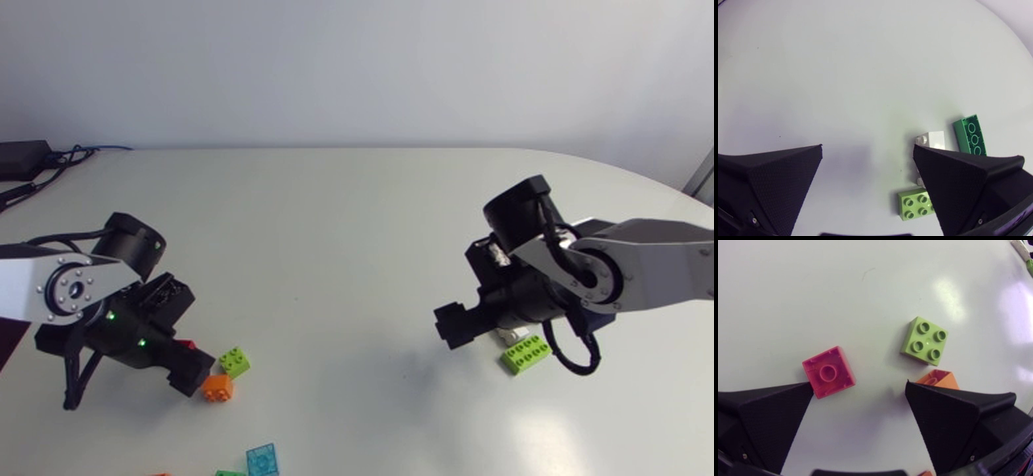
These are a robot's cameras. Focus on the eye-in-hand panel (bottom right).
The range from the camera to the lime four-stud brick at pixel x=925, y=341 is 4.5 inches.
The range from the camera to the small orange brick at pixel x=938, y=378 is 4.6 inches.
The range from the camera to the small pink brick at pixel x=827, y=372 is 4.3 inches.
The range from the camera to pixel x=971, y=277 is 5.4 inches.
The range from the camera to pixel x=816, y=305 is 5.0 inches.
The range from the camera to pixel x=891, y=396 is 5.2 inches.
